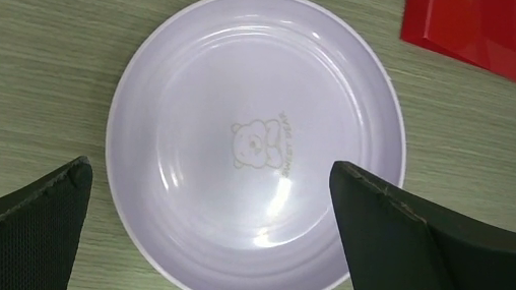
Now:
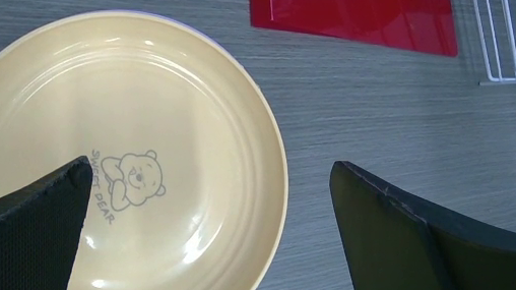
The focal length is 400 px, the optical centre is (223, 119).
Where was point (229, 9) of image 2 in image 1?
[381, 18]
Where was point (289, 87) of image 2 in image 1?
[423, 108]
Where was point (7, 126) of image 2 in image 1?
[168, 83]
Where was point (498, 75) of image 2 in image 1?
out of view
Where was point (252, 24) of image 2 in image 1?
[400, 37]
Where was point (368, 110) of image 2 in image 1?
[498, 151]
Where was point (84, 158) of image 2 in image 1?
on the gripper
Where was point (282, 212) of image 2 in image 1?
hidden
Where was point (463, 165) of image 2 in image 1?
out of view
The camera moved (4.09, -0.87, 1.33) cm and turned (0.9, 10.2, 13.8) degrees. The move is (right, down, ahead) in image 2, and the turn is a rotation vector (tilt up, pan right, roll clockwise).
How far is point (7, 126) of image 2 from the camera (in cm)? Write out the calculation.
In image 1: (168, 83)
Lens distortion: small
Without the rotation = (168, 83) rotated by (-0.9, -10.2, -13.8) degrees = (87, 111)
Disparity in x = 87 - 7 = 80 px
Pixels from centre = 87 - 223 = -136 px
Depth = (focal length × move right - pixels from centre × move ahead) / disparity = (400 × 4.09 - (-136) × 1.33) / 80 = (1636 - (-180.88)) / 80 = 1816.88 / 80 = 22.7 cm
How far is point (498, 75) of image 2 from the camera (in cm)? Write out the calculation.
In image 1: out of view, so can't triangulate
Estimated depth ≈ 43.5 cm
